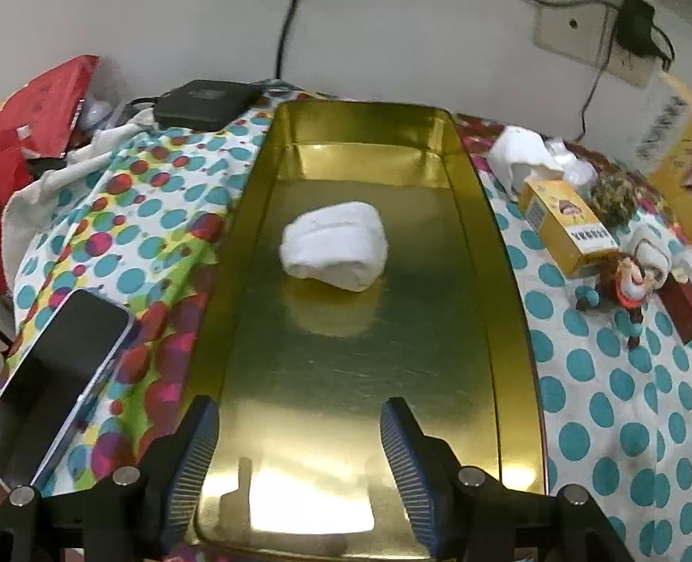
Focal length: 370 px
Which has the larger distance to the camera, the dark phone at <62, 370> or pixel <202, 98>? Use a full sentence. Seen from the camera, of the dark phone at <62, 370> and pixel <202, 98> the further one is pixel <202, 98>.
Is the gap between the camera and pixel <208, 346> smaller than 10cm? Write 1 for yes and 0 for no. 0
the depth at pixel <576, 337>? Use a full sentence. In camera coordinates, pixel <576, 337> has a depth of 0.227m.
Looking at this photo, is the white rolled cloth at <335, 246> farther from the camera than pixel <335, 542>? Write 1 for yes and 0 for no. 1
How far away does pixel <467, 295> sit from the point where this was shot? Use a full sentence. Pixel <467, 295> is at a depth of 0.242m.
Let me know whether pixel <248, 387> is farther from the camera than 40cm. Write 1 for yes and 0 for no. 0
